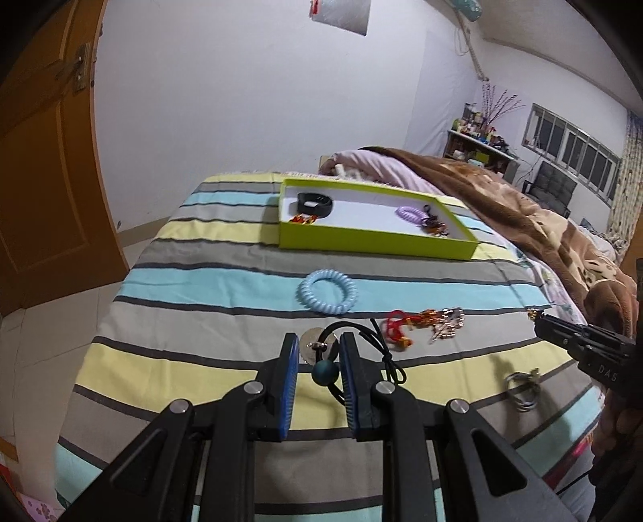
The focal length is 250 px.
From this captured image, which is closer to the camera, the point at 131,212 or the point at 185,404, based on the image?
the point at 185,404

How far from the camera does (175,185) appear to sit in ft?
3.42

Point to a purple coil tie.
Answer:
(409, 212)

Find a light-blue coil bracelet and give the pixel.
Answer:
(328, 290)

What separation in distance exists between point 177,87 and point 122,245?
837 millimetres

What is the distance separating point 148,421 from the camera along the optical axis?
0.376 ft

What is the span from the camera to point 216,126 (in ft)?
3.19

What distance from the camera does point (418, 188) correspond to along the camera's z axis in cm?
61.4

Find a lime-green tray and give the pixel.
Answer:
(377, 243)

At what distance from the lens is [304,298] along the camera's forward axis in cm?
21.8

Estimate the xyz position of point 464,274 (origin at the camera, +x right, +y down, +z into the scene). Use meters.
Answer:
(0.194, -0.002, 0.287)

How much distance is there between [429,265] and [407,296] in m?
0.07

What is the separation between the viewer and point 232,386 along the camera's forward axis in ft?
0.49

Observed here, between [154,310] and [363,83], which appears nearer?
[154,310]

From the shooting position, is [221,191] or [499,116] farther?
[499,116]

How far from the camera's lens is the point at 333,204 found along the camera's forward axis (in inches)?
13.77

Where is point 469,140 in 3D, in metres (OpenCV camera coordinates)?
(1.492, -1.337, 1.819)

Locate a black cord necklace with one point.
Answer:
(323, 371)

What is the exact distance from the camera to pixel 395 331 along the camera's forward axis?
20.1 cm

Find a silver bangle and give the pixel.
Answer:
(522, 387)

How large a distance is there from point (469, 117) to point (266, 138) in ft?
7.12

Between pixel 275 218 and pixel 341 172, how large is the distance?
49.9cm

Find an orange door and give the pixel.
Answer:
(44,180)
